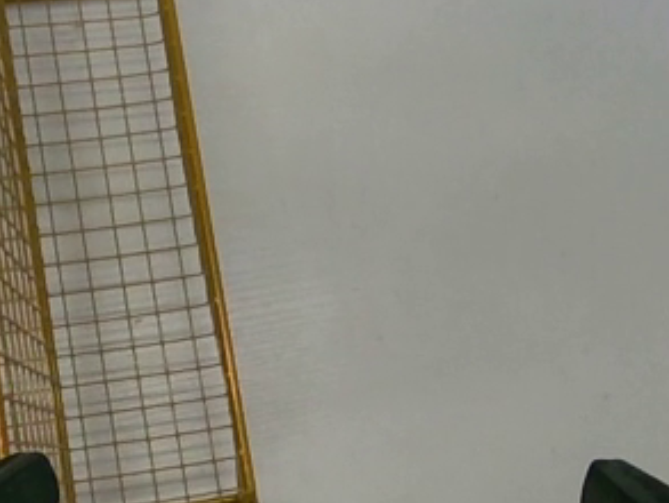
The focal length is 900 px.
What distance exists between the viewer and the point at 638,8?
0.496 metres

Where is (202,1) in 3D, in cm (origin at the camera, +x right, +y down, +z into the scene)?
(-6.4, -12.1, 45.6)

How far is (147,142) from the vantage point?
1.423 ft

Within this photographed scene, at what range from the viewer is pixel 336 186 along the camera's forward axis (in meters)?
0.443

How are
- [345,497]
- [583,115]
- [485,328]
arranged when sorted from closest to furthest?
[345,497] → [485,328] → [583,115]

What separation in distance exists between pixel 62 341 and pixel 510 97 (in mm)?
253

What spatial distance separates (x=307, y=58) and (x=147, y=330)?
156mm

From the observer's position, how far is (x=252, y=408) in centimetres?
40.9

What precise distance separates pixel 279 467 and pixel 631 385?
7.15 inches

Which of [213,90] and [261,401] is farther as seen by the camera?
[213,90]

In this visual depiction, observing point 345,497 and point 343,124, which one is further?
point 343,124

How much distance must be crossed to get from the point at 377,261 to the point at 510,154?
91 millimetres

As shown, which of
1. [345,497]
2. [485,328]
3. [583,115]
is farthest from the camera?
[583,115]

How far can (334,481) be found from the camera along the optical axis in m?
0.407

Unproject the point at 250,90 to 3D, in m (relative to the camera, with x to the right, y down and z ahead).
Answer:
(-0.041, -0.077, 0.449)

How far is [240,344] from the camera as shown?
1.367ft

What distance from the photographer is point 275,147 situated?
443 millimetres

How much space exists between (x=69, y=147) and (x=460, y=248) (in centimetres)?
19.2

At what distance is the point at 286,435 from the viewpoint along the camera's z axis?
409 mm

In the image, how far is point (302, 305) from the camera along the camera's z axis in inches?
16.75

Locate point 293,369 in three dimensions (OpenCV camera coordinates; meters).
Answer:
(-0.019, 0.056, 0.417)

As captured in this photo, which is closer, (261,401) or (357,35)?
(261,401)

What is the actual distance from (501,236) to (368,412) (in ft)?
0.367
